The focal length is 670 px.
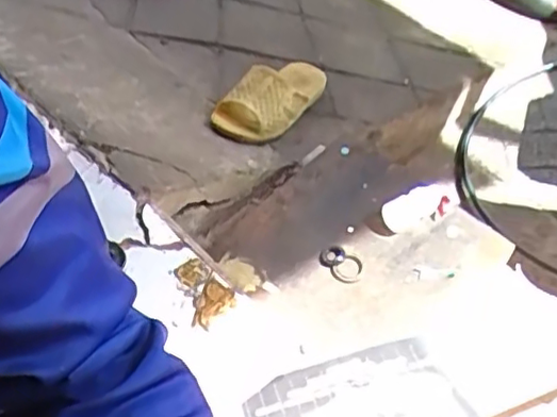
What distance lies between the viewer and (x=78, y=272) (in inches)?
10.58

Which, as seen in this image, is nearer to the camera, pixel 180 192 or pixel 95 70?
pixel 180 192

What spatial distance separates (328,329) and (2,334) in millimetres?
602

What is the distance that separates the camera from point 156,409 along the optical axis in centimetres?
28.0

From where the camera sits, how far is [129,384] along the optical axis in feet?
0.915

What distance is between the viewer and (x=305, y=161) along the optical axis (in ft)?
3.410

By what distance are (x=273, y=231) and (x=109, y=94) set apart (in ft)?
1.185

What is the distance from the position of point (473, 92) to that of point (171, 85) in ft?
2.013

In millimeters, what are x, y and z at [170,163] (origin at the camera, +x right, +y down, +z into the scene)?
(-144, -61, 896)

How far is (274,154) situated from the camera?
1045 millimetres

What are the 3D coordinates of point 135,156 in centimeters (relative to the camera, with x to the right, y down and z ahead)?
(-18.1, -6.6, 84.6)

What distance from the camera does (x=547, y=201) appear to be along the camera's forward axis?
4.175 feet

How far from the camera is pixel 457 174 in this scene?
131.5cm

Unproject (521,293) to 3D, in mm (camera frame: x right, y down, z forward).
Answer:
(310, 108, 870)

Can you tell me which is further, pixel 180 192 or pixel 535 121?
pixel 535 121

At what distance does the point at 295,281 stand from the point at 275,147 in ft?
0.927

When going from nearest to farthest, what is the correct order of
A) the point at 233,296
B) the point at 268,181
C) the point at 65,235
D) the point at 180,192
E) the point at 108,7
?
1. the point at 65,235
2. the point at 233,296
3. the point at 180,192
4. the point at 268,181
5. the point at 108,7

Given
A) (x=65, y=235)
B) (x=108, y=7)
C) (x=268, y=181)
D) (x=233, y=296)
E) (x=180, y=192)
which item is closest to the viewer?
(x=65, y=235)

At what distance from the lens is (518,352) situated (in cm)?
81.6

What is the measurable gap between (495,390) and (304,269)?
26.7cm

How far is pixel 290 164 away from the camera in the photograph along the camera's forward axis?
1.028 metres

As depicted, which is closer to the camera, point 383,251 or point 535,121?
point 383,251

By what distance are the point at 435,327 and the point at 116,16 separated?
2.826 feet
